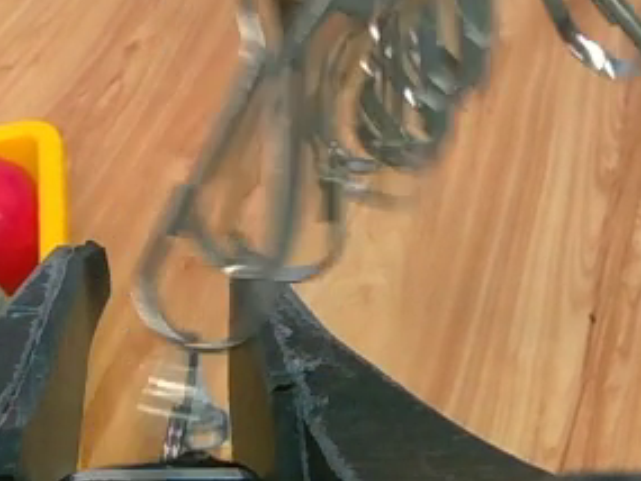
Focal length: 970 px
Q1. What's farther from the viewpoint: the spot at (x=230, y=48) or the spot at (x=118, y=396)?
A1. the spot at (x=230, y=48)

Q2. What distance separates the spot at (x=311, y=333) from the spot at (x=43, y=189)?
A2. 369 mm

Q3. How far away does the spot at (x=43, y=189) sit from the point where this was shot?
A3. 452 mm

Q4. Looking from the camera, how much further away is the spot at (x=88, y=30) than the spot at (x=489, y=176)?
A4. 97 mm

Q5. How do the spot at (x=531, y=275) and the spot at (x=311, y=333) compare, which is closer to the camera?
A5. the spot at (x=311, y=333)

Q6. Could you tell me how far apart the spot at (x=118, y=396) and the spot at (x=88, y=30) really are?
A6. 280 mm

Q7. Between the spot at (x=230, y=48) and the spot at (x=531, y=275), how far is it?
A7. 238 mm

